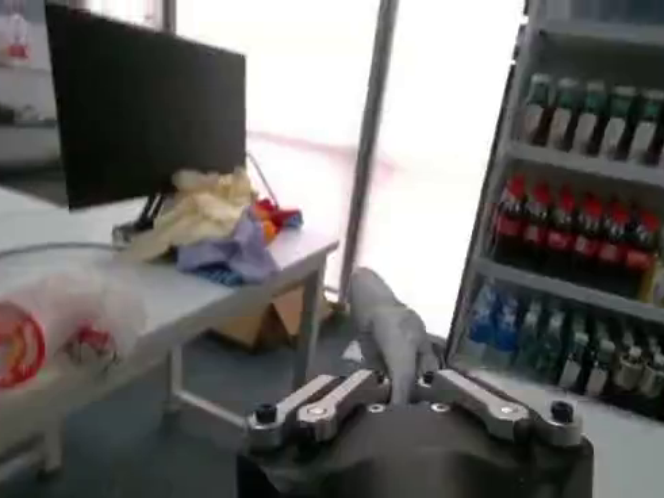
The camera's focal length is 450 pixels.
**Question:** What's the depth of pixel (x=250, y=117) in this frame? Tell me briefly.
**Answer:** Roughly 2.38 meters.

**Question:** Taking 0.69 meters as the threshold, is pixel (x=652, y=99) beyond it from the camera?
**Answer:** yes

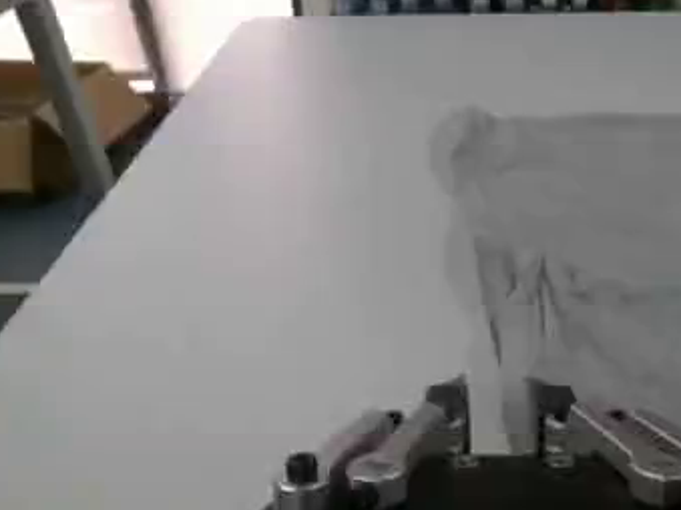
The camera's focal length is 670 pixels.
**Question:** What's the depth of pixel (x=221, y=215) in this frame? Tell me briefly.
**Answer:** Roughly 0.40 meters.

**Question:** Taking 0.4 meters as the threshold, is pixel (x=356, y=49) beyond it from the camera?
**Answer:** yes

